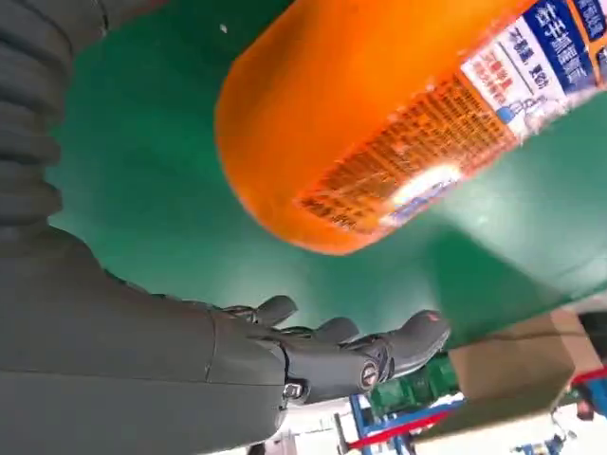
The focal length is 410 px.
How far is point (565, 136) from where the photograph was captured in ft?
0.807

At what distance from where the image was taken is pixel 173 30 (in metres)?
0.149

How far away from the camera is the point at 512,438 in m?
0.467

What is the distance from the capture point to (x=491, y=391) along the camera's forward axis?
648mm

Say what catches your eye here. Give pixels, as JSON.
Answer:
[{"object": "orange bottle", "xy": [385, 114]}]

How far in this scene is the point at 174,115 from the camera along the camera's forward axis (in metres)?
0.183

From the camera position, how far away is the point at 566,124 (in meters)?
0.236

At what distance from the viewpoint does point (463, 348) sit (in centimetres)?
70.4
